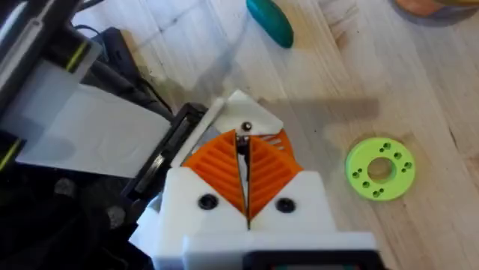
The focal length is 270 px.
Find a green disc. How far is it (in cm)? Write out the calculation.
Location: (379, 190)
Opposite edges: (356, 144), (404, 192)
Size in the image = √((404 − 356)² + (192 − 144)²) = 68 px
Real size ≈ 9.1 cm
Distance from the camera = focal length × real size / size in the image = 270 × 9.1 / 68 = 36.1 cm
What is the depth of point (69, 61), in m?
0.138
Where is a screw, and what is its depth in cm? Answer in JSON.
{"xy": [208, 199], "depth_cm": 14.4}
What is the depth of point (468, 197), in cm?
38.3
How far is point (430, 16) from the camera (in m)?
0.356
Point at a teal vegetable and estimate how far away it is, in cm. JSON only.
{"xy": [268, 15], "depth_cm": 37.6}
